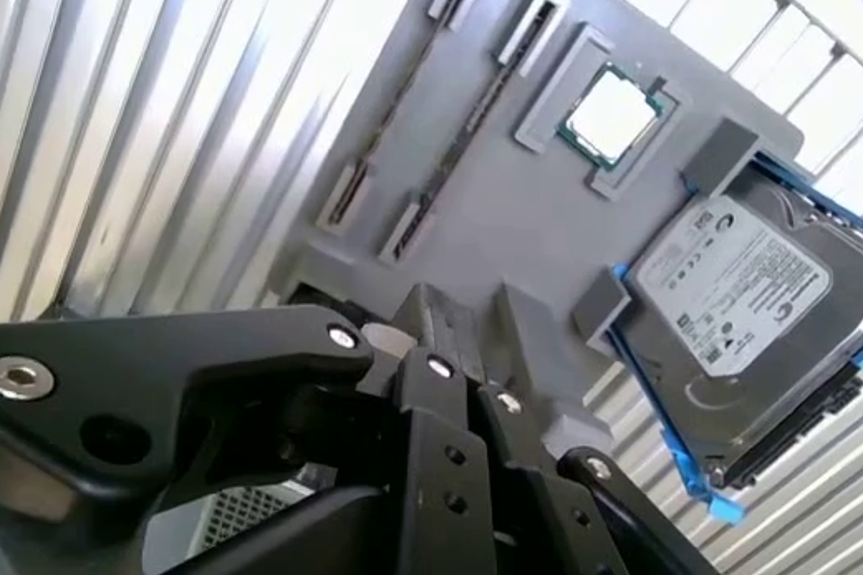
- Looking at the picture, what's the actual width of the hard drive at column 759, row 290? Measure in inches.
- 4.0in, roughly.
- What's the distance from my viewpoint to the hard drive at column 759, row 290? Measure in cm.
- The camera is 26.8cm from the hard drive at column 759, row 290.
